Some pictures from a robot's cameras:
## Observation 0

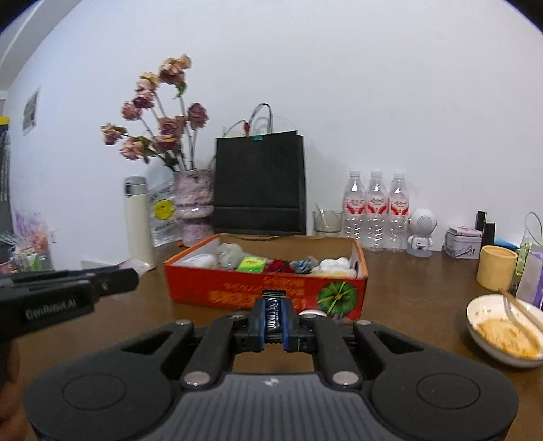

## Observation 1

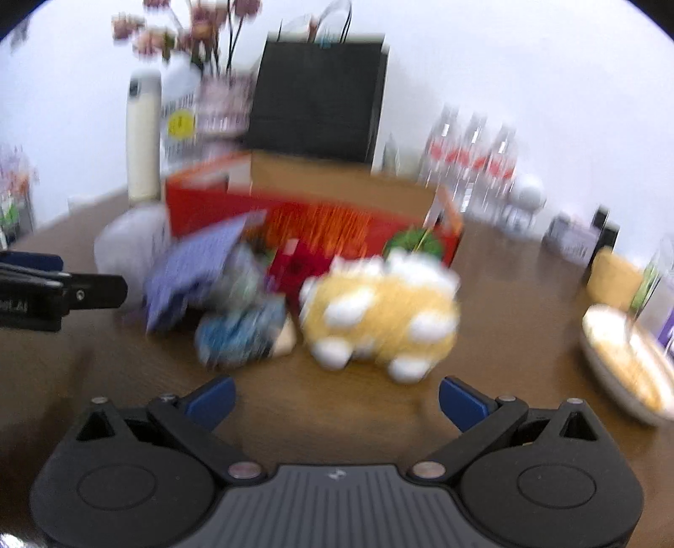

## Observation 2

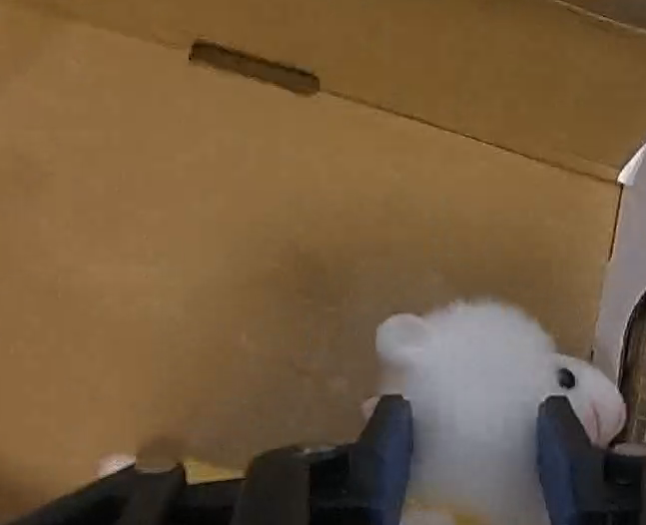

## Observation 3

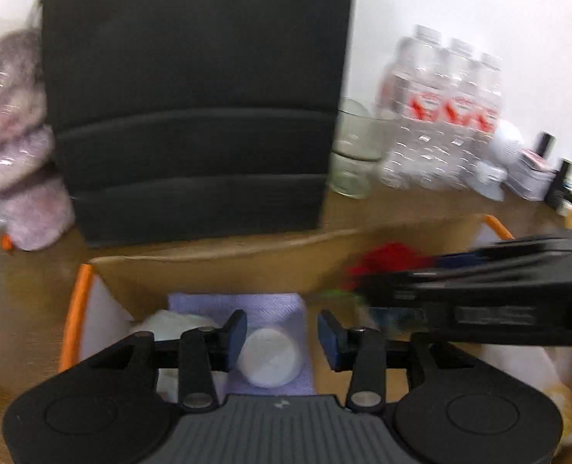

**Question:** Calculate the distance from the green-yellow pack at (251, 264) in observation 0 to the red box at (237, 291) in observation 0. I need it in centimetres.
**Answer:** Roughly 13.9 centimeters.

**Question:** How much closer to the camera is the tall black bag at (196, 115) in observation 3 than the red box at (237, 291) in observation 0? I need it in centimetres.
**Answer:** 16.8 centimeters.

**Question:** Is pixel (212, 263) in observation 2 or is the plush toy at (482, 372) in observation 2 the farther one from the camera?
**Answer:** Pixel (212, 263) in observation 2.

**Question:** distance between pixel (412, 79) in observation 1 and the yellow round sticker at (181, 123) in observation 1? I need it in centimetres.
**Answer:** Roughly 55.0 centimeters.

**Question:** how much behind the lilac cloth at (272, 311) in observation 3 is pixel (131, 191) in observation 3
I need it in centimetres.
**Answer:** Roughly 3.5 centimeters.

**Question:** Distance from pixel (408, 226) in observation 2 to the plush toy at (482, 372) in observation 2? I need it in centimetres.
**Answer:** Roughly 10.4 centimeters.

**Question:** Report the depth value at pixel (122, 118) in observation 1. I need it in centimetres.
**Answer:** Roughly 70.6 centimeters.

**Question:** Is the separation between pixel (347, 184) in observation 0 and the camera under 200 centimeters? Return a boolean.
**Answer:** True

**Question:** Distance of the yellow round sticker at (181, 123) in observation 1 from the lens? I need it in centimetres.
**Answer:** Roughly 60.9 centimeters.

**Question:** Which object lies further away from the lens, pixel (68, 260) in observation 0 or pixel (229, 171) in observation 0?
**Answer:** Pixel (68, 260) in observation 0.

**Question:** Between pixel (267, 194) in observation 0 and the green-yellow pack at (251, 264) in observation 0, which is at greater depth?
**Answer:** Pixel (267, 194) in observation 0.

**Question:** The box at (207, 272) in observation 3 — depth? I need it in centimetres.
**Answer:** Roughly 18.4 centimeters.

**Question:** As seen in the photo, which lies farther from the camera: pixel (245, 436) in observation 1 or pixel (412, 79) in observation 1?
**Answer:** Pixel (412, 79) in observation 1.

